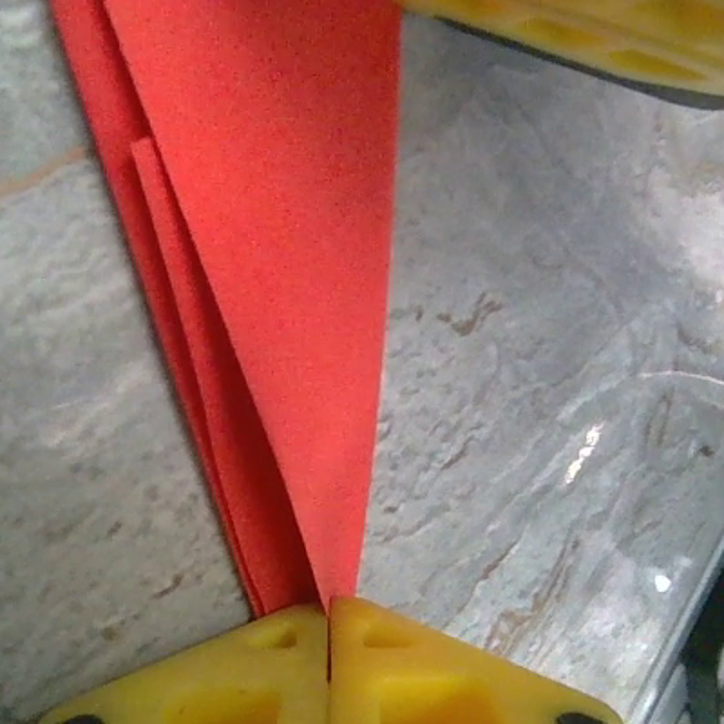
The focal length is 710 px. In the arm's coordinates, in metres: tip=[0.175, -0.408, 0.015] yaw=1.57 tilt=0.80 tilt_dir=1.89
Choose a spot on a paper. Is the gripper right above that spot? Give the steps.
Paper: at (270, 214)
Going straight down, the gripper lands at: (309, 635)
Error right in the picture ≈ -0.008 m
Error up in the picture ≈ 0.055 m
Picture right, in the arm's axes = (cos(yaw), sin(yaw)) = (cos(1.57), sin(1.57)) = (0.001, 1.000)
Picture up, in the arm's axes = (-sin(yaw), cos(yaw)) = (-1.000, 0.001)
Move = error right · picture right + error up · picture up = -0.008 · (0.001, 1.000) + 0.055 · (-1.000, 0.001) = (-0.055, -0.008) m
Target = tip + move = (0.175, -0.408) + (-0.055, -0.008) = (0.120, -0.416) m
Length of the move = √((-0.055)² + (-0.008)²) = 0.056 m
Lined up (within 0.02 m)? 0.056 ≥ 0.02, so no
